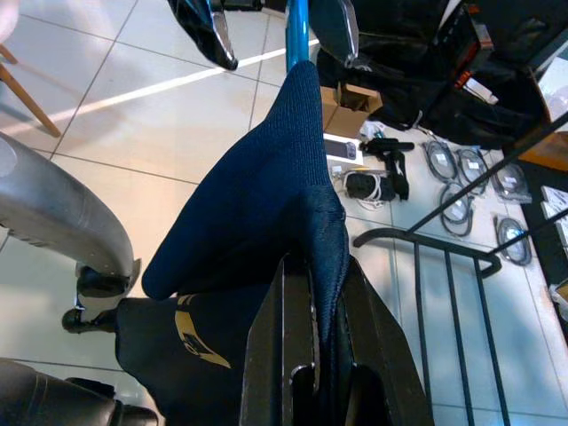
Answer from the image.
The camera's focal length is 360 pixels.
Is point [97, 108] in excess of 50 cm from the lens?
Yes.
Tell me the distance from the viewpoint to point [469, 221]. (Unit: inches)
~53 in.
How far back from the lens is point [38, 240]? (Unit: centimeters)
~44 cm.
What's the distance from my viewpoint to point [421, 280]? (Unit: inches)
~46 in.
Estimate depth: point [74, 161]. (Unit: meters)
~1.08 m.
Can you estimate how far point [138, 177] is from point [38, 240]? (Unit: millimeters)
~688 mm.
